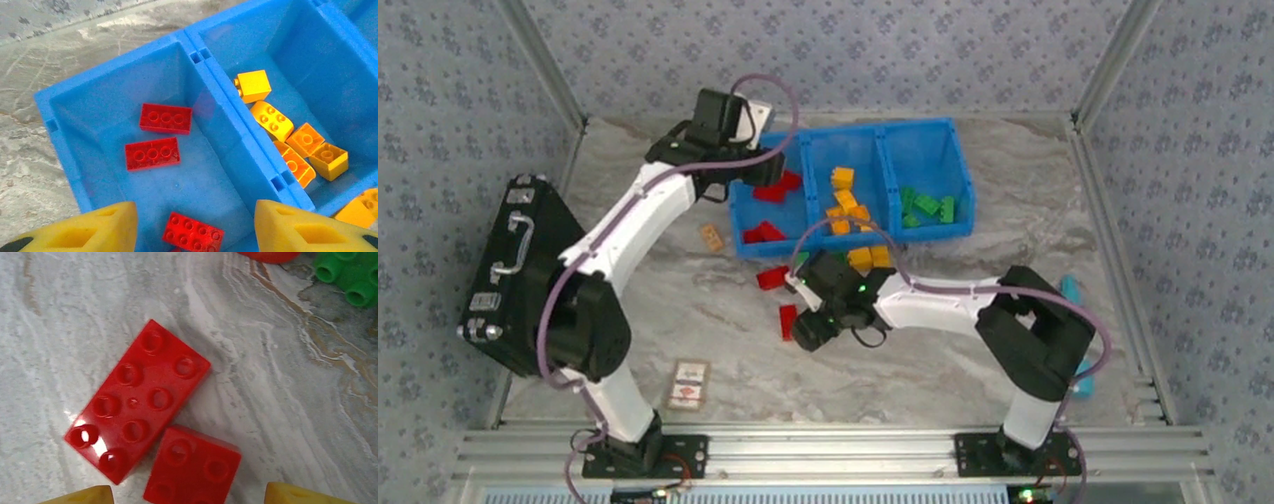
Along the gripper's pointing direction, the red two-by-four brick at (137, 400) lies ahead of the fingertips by 0.021 m.
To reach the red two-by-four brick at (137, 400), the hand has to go left.
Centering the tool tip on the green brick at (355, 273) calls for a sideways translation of 0.063 m right.
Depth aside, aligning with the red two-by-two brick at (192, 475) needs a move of 0.001 m right and 0.005 m up.
